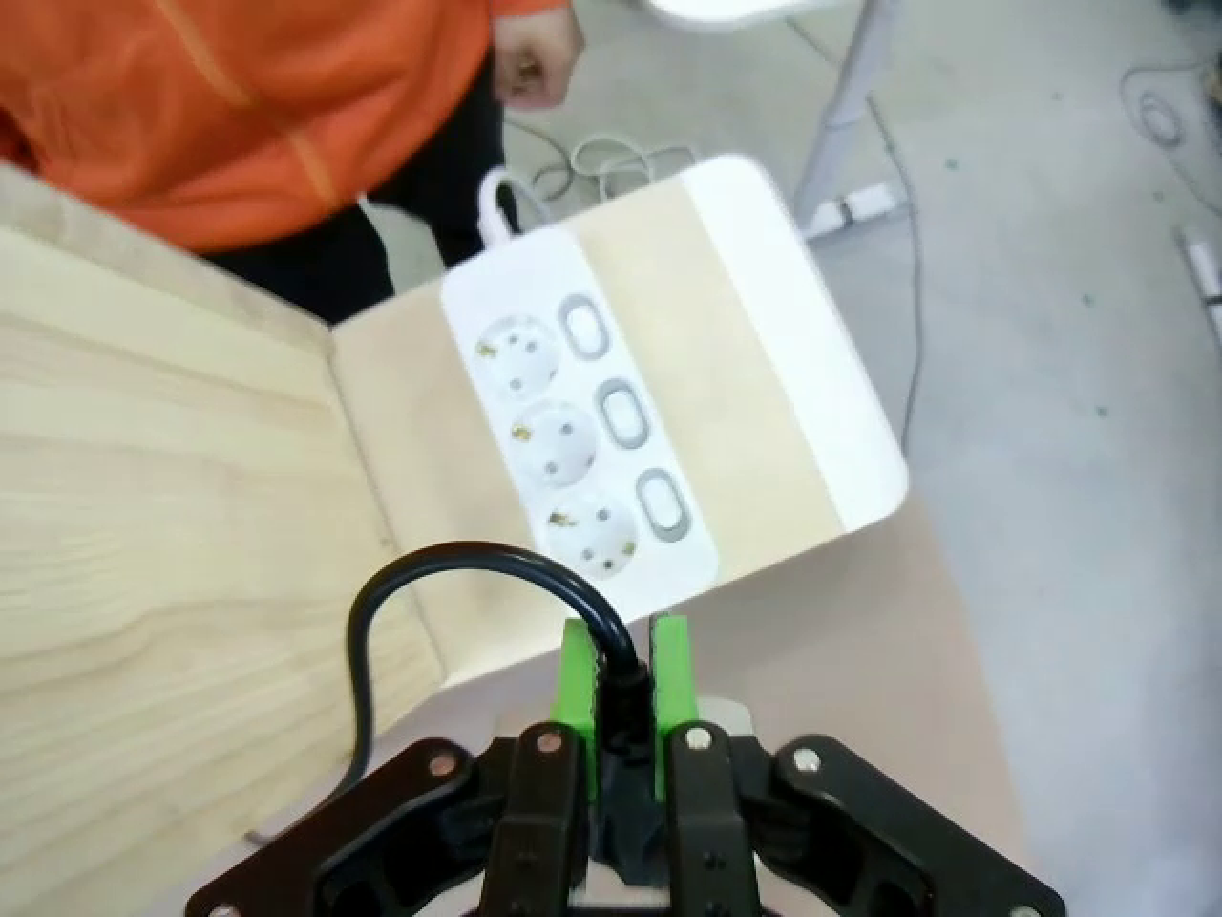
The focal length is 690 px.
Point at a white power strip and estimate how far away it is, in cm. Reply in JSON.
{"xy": [608, 501], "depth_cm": 29.0}
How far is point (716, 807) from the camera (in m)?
0.084
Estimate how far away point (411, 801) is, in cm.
8.8
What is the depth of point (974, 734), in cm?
35.4
